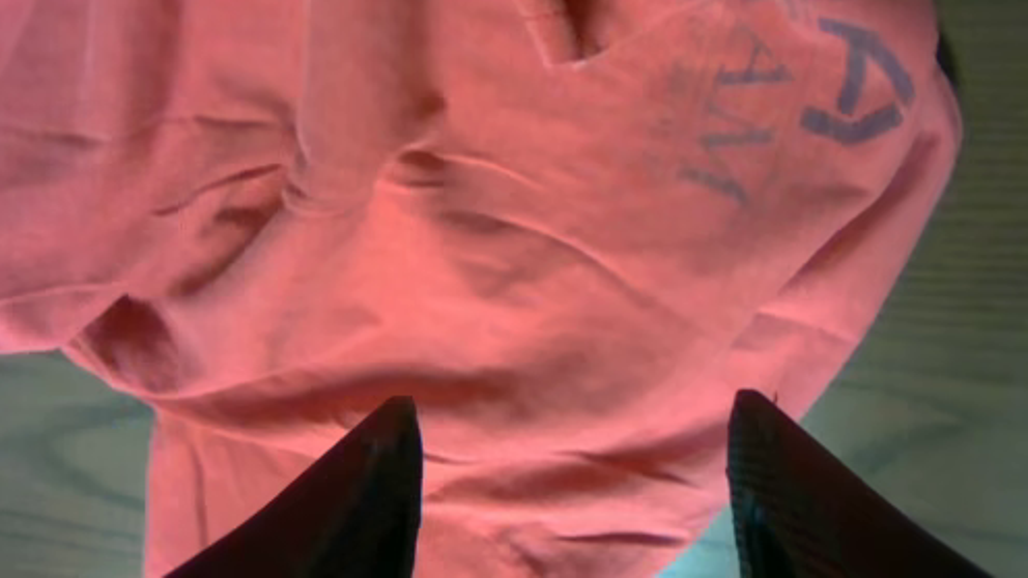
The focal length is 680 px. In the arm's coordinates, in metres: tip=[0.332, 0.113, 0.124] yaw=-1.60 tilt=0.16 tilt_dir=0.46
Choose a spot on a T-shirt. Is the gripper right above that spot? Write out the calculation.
T-shirt: pixel (448, 119)
Going straight down, the gripper lands at: (602, 193)
Gap right in the image: about -0.051 m
Gap up in the image: about 0.025 m
Image right, in the arm's axes = (cos(yaw), sin(yaw)) = (cos(-1.60), sin(-1.60)) = (-0.029, -1.000)
Image up, in the arm's axes = (-sin(yaw), cos(yaw)) = (1.000, -0.029)
Move = gap right * image right + gap up * image up = -0.051 * (-0.029, -1.000) + 0.025 * (1.000, -0.029) = (0.026, 0.050) m
Target = tip + move = (0.332, 0.113) + (0.026, 0.050) = (0.358, 0.163) m
Distance to move = sqrt(0.026^2 + 0.050^2) = 0.056 m
Lined up (within 0.02 m)? 0.056 >= 0.02, so no
